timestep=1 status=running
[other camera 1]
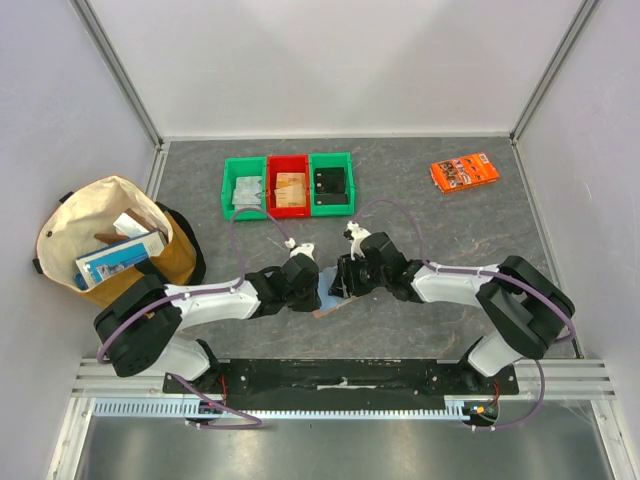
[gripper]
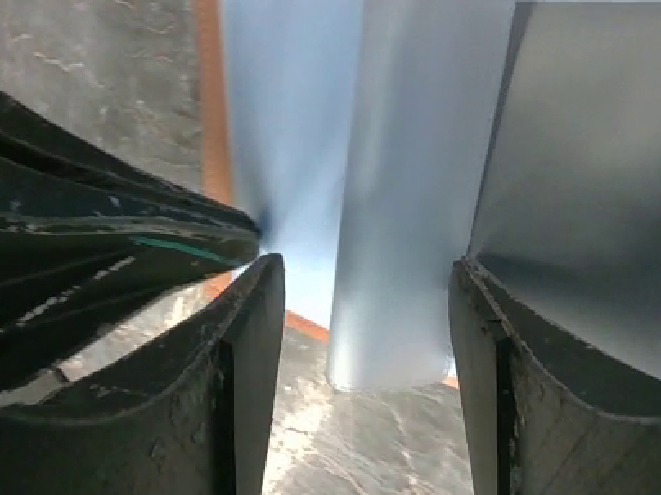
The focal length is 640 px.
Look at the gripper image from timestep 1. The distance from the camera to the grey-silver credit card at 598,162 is 13cm.
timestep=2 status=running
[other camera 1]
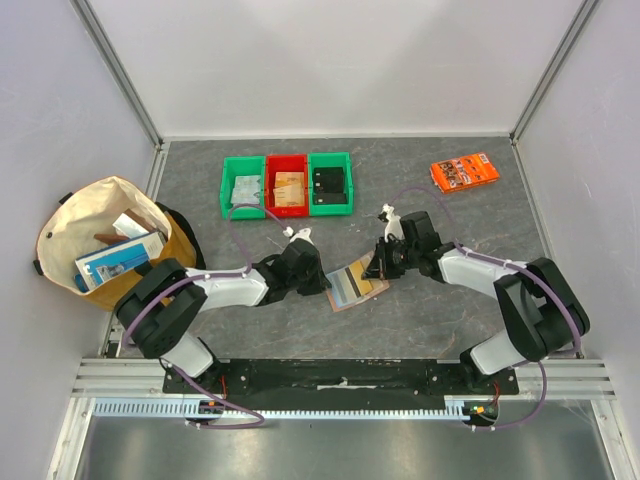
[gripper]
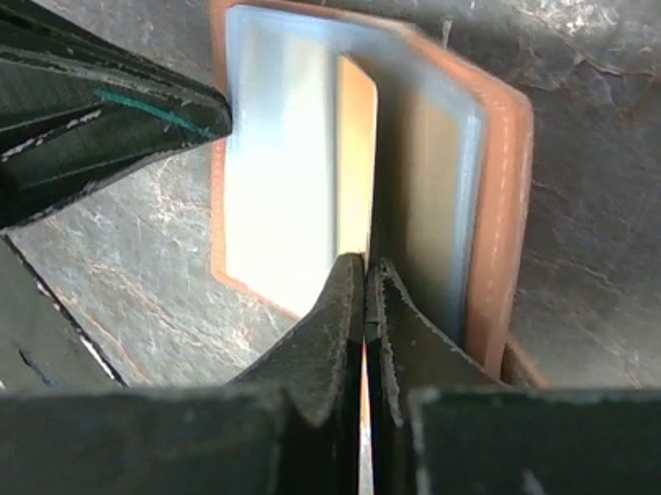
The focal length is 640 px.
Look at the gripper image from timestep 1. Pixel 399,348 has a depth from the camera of 17cm.
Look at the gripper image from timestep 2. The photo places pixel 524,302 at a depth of 17cm.
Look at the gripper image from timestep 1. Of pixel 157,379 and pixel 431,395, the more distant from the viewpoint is pixel 431,395.
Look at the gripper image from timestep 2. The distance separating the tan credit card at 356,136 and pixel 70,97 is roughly 9cm.
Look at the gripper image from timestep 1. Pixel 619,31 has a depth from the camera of 12cm.
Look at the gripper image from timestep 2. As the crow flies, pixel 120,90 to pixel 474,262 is 12cm.
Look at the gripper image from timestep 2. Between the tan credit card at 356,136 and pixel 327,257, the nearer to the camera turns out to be the tan credit card at 356,136.
